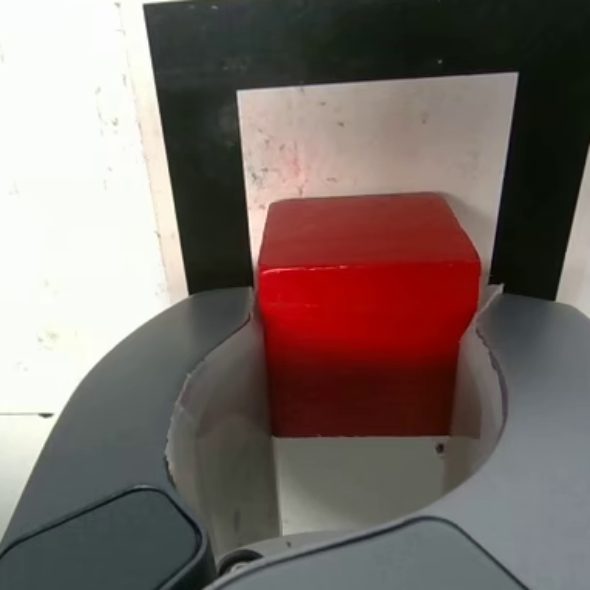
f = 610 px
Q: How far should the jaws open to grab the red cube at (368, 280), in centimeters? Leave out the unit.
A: 3.8
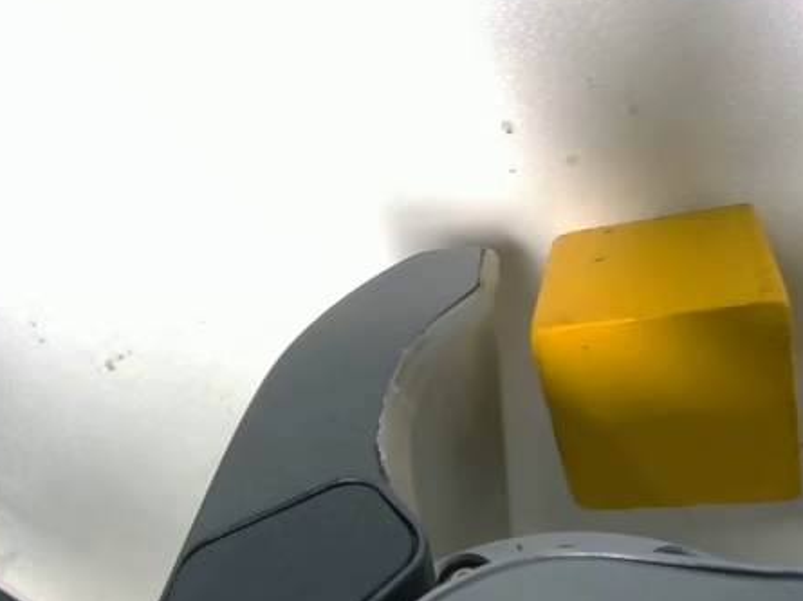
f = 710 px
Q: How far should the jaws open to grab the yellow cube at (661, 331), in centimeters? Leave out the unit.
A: 4.0
